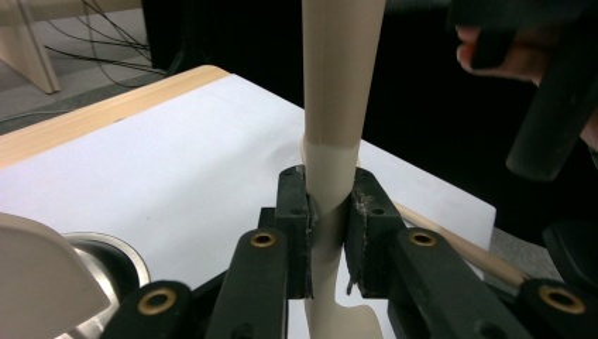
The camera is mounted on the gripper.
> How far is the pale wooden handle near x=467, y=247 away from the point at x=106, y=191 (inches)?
About 16.8 in, straight-line.
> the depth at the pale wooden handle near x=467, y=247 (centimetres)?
It's about 36.8 cm away.
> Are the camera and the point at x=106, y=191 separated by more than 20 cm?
Yes
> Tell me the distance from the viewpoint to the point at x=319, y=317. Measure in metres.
I'd say 0.109 m.
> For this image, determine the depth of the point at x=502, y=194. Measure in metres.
Depth: 1.013 m.
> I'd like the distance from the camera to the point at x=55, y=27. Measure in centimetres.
189.7 cm from the camera.
